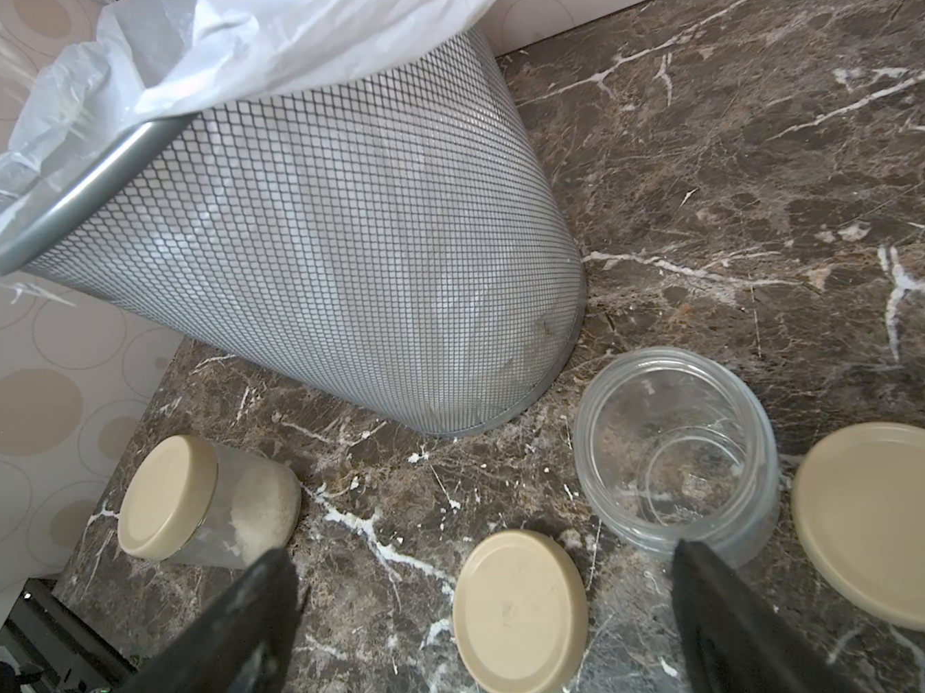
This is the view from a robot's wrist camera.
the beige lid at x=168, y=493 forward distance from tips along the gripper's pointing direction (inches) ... 7
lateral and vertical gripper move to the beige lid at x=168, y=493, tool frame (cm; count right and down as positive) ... [-23, 18]
